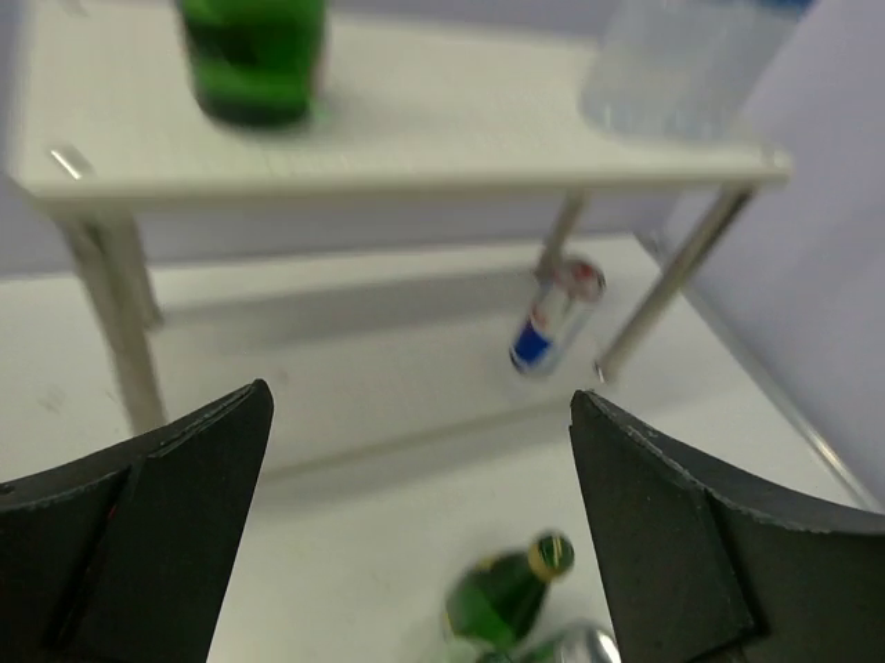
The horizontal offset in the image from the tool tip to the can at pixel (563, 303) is one hundred nineteen millimetres right.
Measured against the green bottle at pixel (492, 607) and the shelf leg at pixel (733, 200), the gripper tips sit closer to the green bottle.
